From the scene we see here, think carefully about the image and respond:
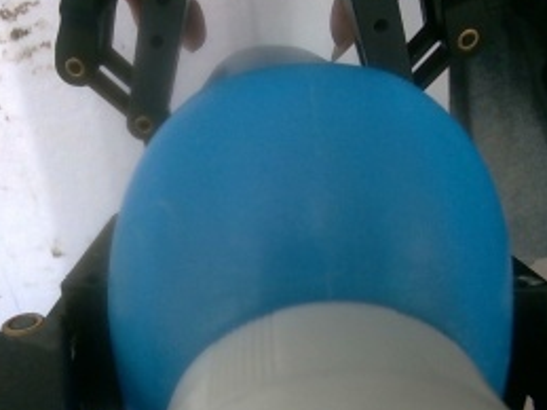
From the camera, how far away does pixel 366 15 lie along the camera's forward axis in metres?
0.11

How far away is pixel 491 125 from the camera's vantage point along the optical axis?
395mm

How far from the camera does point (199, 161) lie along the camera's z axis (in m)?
0.07

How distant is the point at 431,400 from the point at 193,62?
0.24 metres

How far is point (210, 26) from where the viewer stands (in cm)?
25.6

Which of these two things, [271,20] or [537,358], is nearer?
[537,358]

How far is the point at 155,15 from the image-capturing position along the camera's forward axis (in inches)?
4.32

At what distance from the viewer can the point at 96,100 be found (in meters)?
0.27

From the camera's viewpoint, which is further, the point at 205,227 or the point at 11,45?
the point at 11,45

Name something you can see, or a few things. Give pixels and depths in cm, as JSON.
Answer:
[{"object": "bottle", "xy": [309, 231], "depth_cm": 6.7}]

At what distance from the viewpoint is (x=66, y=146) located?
0.893ft

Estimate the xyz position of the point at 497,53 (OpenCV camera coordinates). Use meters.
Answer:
(0.177, -0.120, 0.382)

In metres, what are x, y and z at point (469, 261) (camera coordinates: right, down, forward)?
(0.030, 0.009, 0.072)

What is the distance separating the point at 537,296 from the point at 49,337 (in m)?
0.08

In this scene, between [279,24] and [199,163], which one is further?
[279,24]

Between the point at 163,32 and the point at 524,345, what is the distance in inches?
3.98

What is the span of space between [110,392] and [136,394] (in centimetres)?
1.0

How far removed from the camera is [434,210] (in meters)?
0.07
